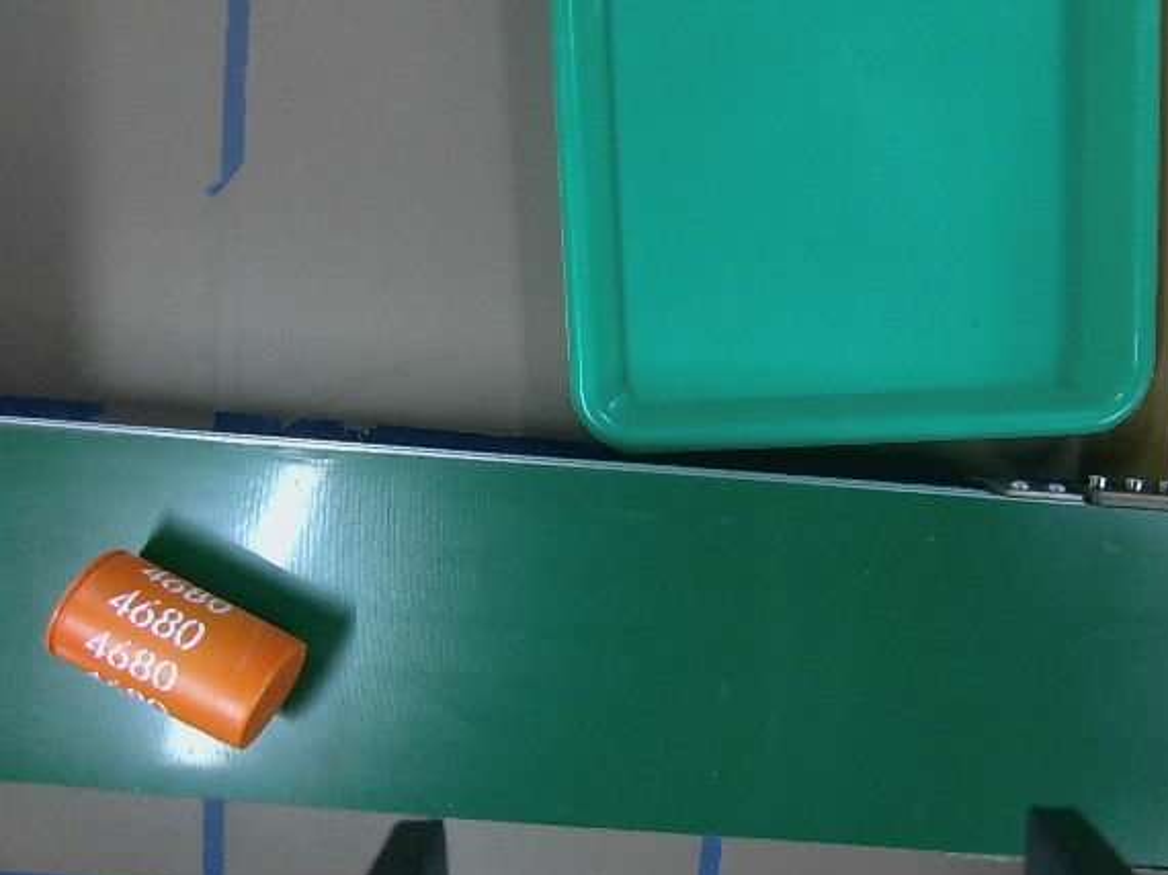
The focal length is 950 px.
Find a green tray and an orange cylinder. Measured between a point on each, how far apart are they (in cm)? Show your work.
Green tray: pixel (857, 220), depth: about 42.3 cm
Orange cylinder: pixel (134, 623), depth: about 36.0 cm
Gap across the image: about 33.4 cm
Depth gap = 42.3 - 36.0 = 6.3 cm
Total distance = sqrt(gap across the image^2 + depth gap^2) = sqrt(33.4^2 + 6.3^2) = 34.0 cm
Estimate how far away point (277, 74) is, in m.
0.42
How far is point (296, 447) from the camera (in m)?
0.38
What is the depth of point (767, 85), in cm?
41.6
